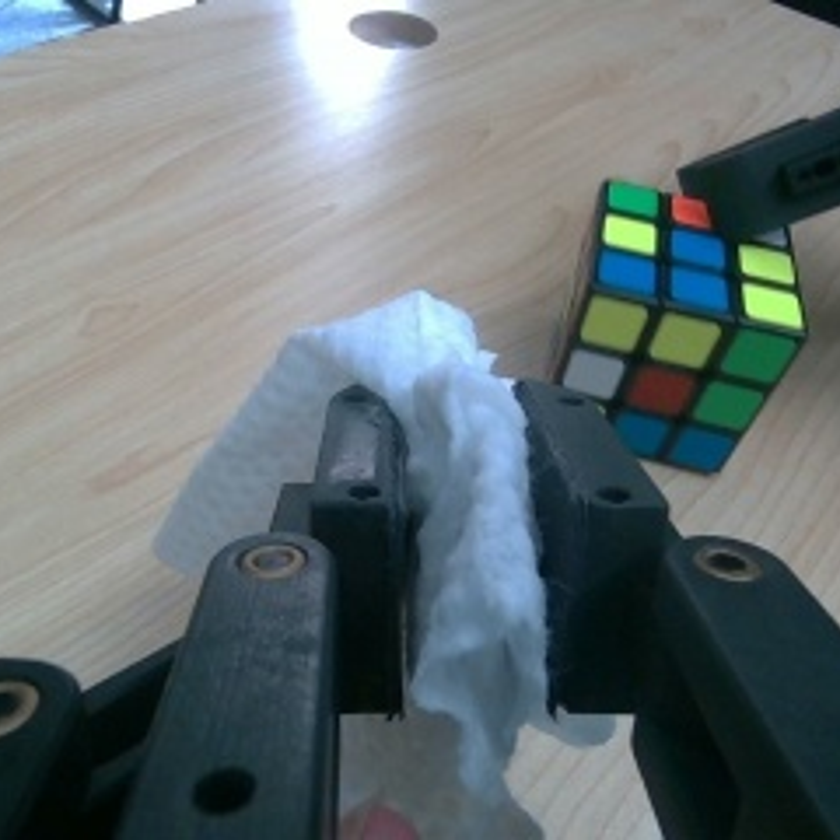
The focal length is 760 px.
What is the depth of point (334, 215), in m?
0.300
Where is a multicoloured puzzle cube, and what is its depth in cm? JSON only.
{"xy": [687, 323], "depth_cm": 19.3}
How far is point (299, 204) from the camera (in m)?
0.302
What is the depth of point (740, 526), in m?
0.218
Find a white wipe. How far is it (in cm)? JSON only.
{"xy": [425, 761], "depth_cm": 8.8}
